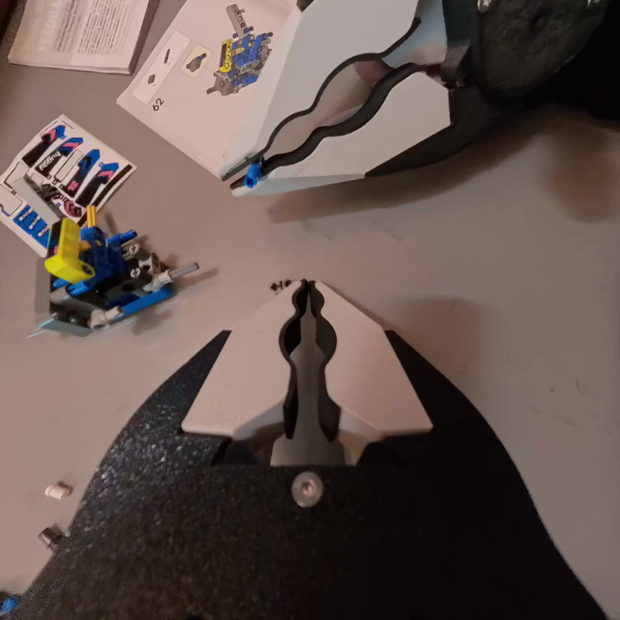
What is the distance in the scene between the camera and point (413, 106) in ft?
0.352

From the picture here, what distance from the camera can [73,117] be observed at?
0.189 metres

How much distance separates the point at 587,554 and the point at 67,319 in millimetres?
263

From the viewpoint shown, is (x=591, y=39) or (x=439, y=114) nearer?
(x=439, y=114)

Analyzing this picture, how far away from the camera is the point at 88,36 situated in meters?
0.196

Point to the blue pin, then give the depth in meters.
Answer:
[253, 171], 0.108 meters

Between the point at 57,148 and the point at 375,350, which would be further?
the point at 57,148

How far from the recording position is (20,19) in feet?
0.683

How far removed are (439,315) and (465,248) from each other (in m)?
0.043

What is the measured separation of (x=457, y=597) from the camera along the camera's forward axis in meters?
0.038

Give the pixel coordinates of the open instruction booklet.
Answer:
[208, 77]

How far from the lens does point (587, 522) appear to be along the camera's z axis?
0.401 ft

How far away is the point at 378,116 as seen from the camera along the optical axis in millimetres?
107

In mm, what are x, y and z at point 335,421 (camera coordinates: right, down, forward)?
(7, 31, 72)

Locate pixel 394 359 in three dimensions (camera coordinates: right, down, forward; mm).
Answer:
(28, 16, 85)

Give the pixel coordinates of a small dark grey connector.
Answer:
(280,285)

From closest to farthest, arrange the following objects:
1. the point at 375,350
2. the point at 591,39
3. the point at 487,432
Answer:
1. the point at 487,432
2. the point at 375,350
3. the point at 591,39

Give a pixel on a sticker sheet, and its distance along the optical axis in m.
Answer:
(60, 181), 0.180 m

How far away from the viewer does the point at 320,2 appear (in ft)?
0.276

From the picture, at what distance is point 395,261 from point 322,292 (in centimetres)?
5.9

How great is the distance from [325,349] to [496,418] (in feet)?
0.330
